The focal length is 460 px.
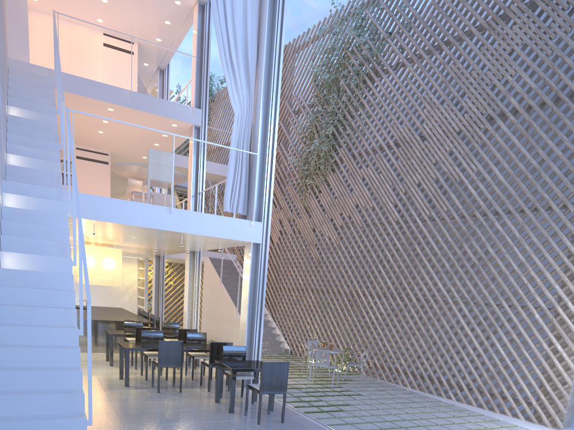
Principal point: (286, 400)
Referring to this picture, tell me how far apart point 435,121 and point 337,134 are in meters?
1.48

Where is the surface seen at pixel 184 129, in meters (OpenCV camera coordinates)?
(-1.17, -3.09, 5.24)

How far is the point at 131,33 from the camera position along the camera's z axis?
18.3ft

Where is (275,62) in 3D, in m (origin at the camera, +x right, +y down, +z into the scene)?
(-0.09, -2.58, 3.52)

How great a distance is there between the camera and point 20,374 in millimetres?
2157

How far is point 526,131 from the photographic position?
367 centimetres

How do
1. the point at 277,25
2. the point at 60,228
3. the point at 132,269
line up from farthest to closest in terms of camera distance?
the point at 132,269, the point at 277,25, the point at 60,228

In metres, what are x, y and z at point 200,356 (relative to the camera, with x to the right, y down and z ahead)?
(-0.79, -0.40, 4.19)

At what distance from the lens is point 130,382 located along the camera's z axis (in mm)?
3907

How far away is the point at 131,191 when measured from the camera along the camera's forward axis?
4.25 metres

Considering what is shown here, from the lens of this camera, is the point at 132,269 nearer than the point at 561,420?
No

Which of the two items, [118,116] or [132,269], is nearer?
[118,116]

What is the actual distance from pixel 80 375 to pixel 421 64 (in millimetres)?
4447

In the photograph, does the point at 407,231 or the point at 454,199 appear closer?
the point at 454,199

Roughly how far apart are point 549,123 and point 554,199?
558 mm

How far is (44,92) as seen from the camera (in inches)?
162

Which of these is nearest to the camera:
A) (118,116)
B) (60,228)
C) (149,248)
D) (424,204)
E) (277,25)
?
(60,228)

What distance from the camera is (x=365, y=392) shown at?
14.3ft

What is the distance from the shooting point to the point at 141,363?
4180 mm

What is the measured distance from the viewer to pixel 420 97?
4465mm

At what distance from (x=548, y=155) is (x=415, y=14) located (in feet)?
7.16

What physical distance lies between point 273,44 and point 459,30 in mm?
1826

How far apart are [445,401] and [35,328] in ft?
11.2
